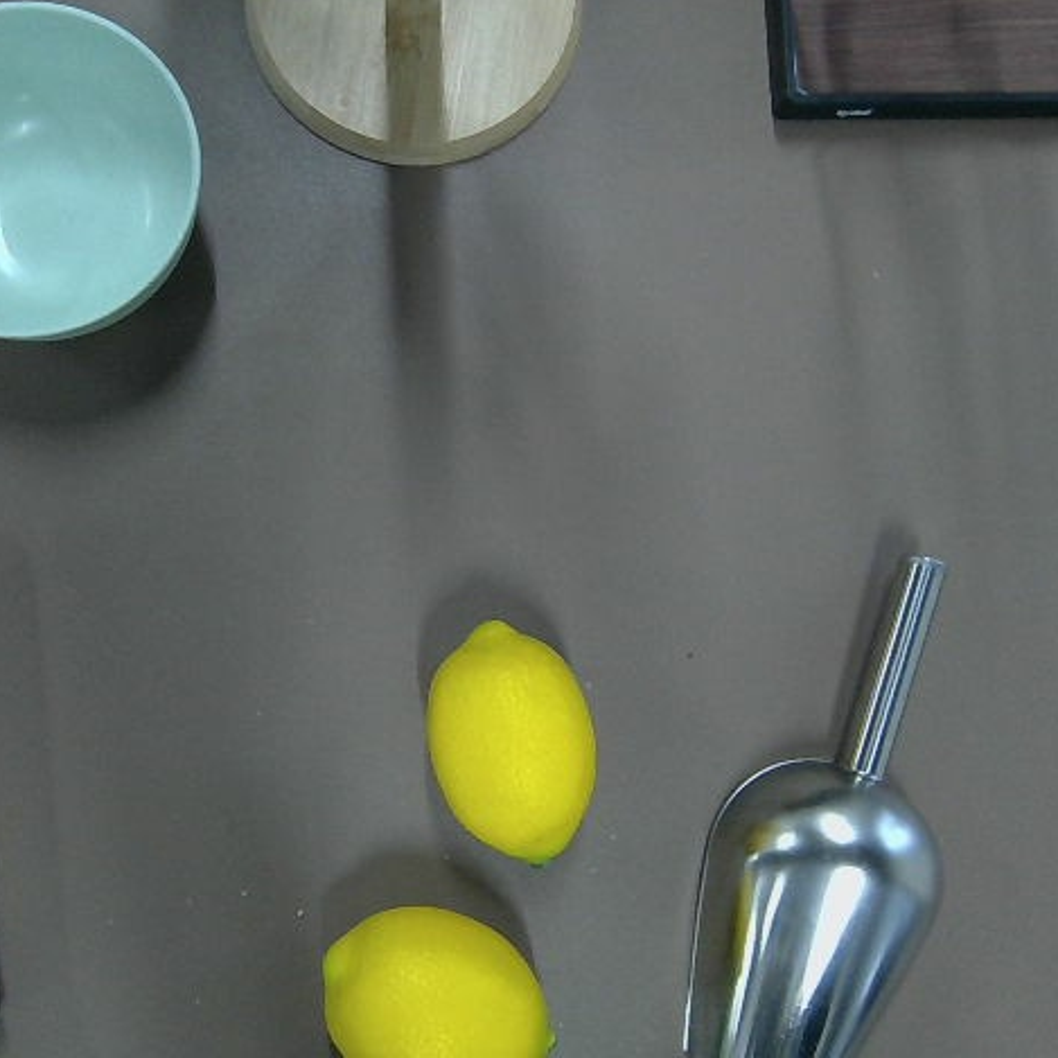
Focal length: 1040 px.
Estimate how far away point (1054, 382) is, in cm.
46.7
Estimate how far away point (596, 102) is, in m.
0.472
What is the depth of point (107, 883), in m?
0.427
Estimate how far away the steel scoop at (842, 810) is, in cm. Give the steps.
Physical size ~ 7.7 cm
Edge pixels: (726, 799), (921, 819)
Size in the image = sqrt((921 - 726)**2 + (819 - 799)**2) = 196 px
Depth = focal length * physical size / size in the image = 1040 * 7.7 / 196 = 40.9 cm
